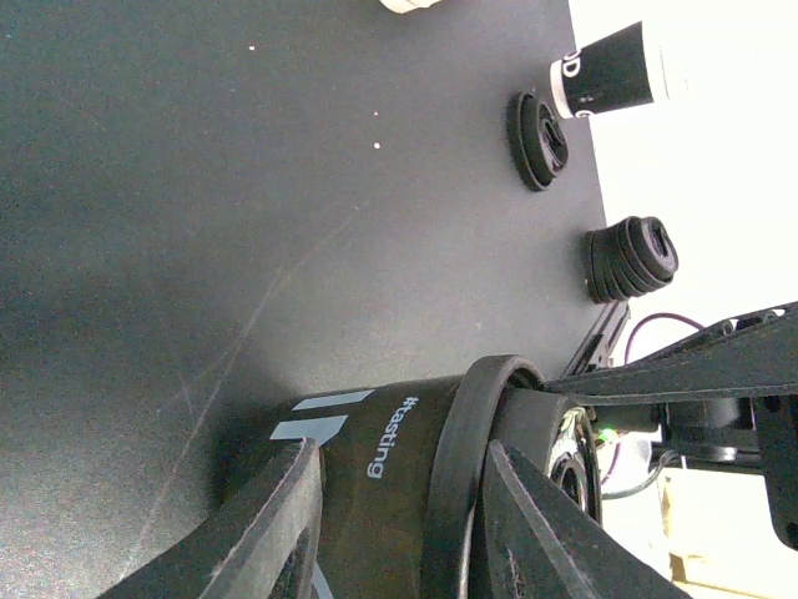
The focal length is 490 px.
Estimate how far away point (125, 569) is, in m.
0.14
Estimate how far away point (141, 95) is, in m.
0.15
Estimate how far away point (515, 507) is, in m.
0.07
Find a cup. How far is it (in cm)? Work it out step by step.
Position in the image: (616, 74)
Edges: (601, 38), (615, 109)
Size in pixels = √((615 − 601)² + (109 − 38)²) = 72 px
True size ≈ 7.2 cm
Distance = focal length × true size / size in pixels = 490 × 7.2 / 72 = 49.0 cm
